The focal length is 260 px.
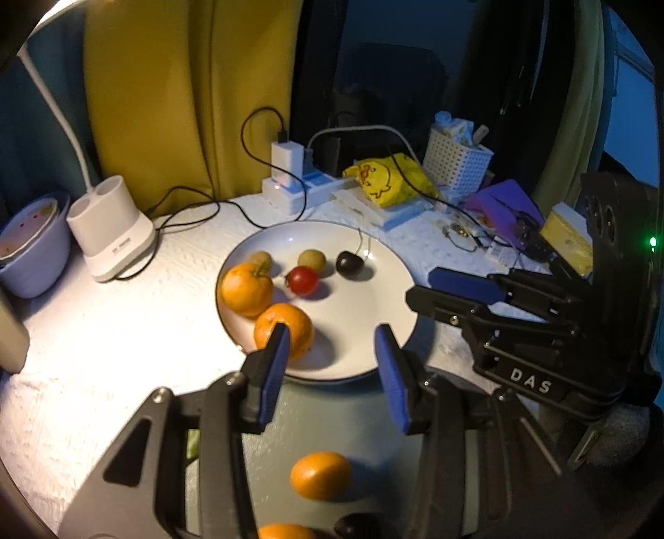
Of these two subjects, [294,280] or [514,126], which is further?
[514,126]

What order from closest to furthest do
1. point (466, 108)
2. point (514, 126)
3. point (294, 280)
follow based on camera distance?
point (294, 280), point (466, 108), point (514, 126)

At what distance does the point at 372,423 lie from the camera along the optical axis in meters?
0.158

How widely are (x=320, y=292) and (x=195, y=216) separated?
0.686 feet

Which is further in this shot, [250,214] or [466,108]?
[466,108]

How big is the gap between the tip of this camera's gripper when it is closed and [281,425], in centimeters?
8.5

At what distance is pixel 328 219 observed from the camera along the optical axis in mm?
328

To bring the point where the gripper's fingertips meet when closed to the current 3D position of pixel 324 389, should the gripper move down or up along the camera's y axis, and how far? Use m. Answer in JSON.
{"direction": "down", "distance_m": 0.056}

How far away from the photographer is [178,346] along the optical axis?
17.9 cm

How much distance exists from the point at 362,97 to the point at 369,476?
1.770 feet

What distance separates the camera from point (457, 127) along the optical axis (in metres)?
0.347

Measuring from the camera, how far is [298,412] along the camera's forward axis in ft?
0.521

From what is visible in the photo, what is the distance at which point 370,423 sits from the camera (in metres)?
0.158

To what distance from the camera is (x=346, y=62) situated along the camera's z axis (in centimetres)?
32.8

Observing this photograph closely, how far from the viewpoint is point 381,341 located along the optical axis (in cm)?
10.6

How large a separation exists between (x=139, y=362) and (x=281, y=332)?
0.156 meters

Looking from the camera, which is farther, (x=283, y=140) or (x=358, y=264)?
(x=283, y=140)

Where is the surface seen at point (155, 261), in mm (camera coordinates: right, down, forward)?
(-197, -7, 240)

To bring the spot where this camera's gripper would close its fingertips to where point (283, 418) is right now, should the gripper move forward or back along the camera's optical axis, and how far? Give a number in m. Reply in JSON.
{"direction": "forward", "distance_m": 0.023}

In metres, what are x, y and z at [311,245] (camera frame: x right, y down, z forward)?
(-0.019, -0.024, 0.272)

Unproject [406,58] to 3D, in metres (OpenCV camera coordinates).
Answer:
(0.160, -0.437, 0.377)

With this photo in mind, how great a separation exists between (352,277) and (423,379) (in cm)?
18.1

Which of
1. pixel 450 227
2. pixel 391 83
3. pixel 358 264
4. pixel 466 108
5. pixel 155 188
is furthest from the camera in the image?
pixel 466 108

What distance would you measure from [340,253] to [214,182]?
22.0 cm

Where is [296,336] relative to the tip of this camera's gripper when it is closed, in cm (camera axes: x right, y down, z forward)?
(-2.2, 1.1, 3.4)

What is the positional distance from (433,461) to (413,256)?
277 mm

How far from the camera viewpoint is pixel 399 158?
37.2 centimetres
